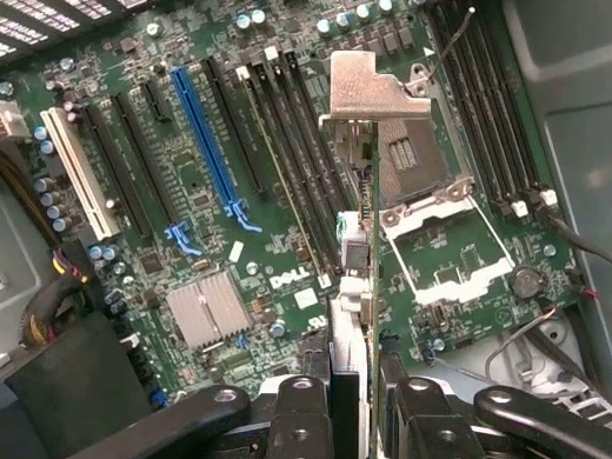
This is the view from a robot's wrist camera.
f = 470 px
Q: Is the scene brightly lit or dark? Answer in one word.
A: Bright
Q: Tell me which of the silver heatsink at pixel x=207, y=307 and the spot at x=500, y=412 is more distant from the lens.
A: The silver heatsink at pixel x=207, y=307.
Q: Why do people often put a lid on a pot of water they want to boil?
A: A lid traps heat and steam, so the water boils faster.
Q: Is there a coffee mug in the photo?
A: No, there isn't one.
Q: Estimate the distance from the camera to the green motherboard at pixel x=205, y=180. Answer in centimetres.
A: 30.5 centimeters.
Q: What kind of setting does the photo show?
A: Inside an open computer case
